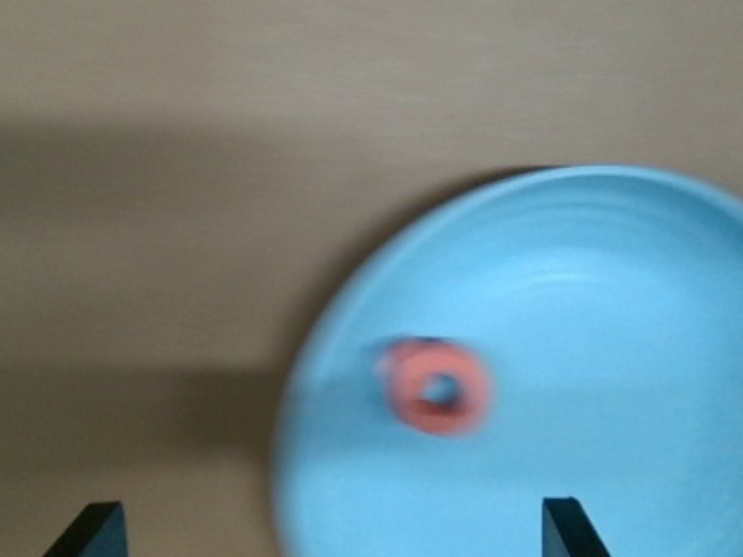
how far sideways is the blue plate at (656, 335) from the tool tip
=> right: 10.8 cm
what's the forward distance to the blue plate at (656, 335) from the fingertips along the gripper's axis
=> 8.6 cm
